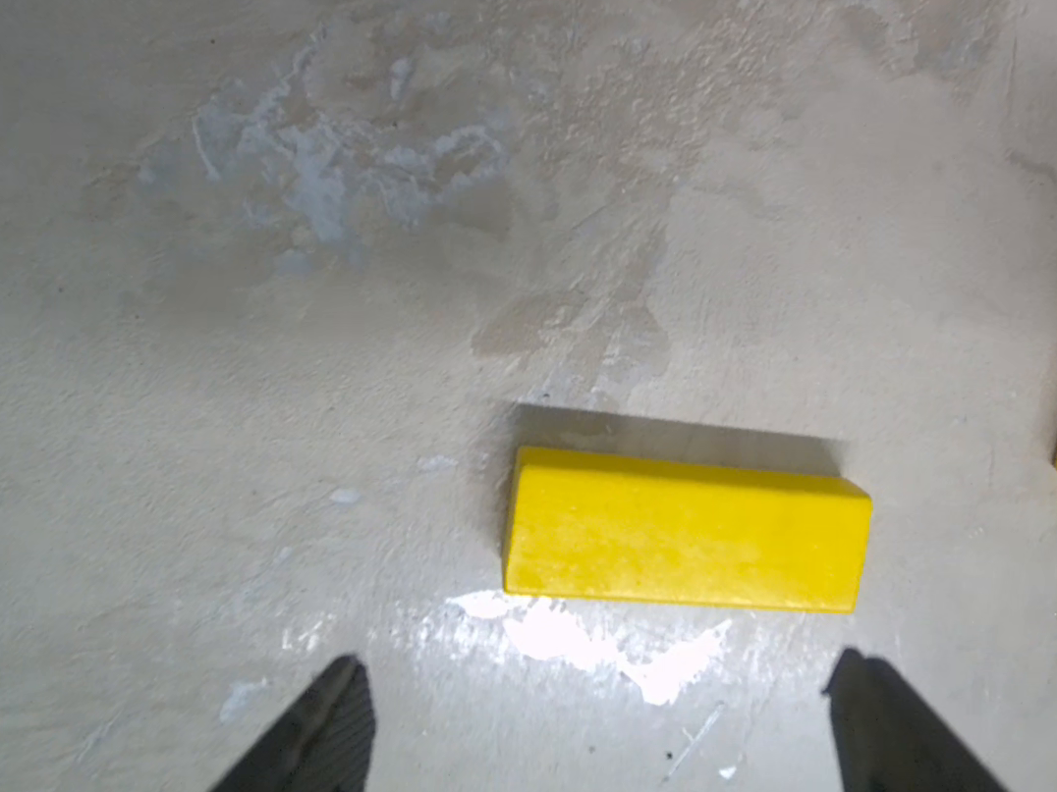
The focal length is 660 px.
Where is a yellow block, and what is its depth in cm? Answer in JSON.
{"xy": [685, 532], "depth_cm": 16.0}
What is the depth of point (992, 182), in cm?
18.4
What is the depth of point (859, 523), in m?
0.17
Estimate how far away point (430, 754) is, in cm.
17.0
